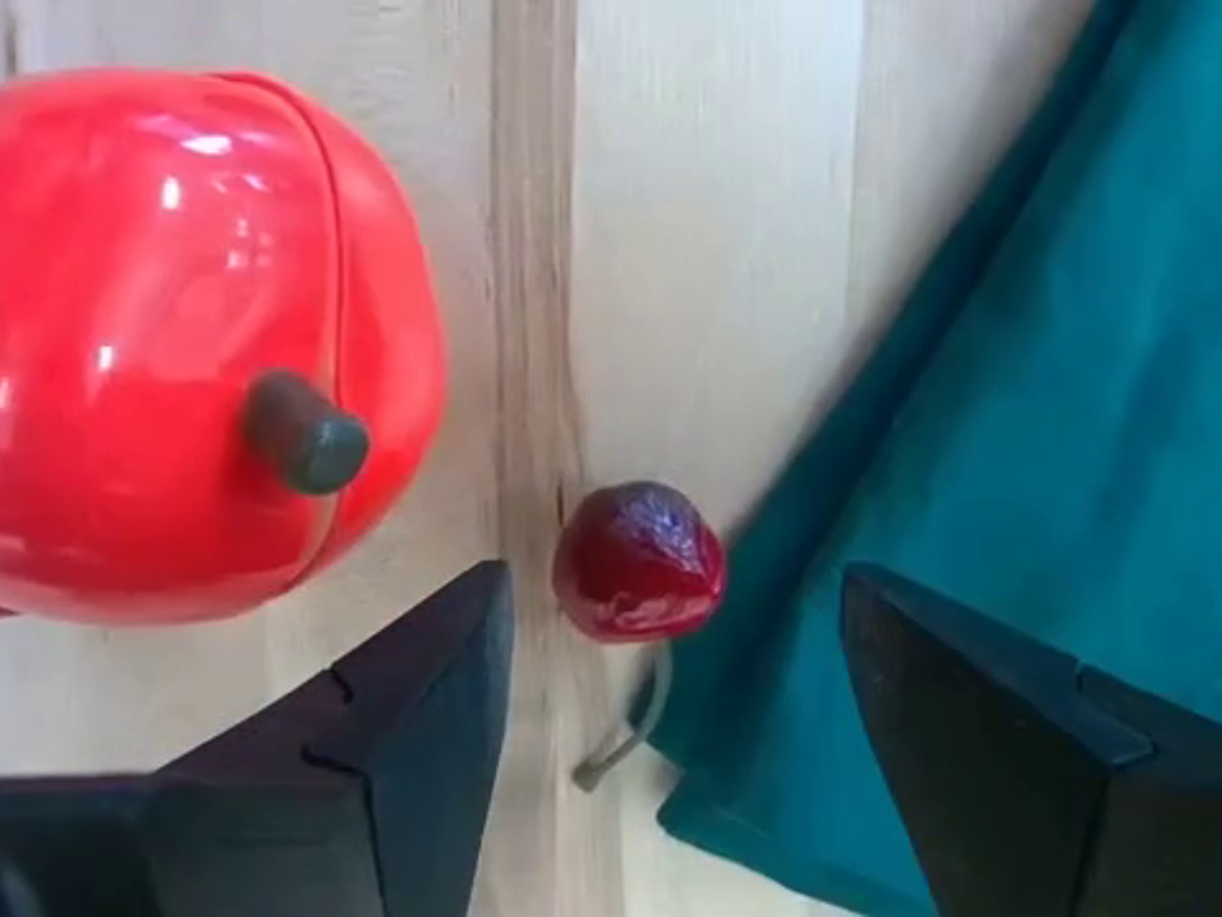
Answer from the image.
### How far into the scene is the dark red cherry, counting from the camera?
About 112 mm.

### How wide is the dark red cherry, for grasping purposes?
About 23 mm.

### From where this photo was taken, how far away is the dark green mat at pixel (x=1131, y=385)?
About 130 mm.

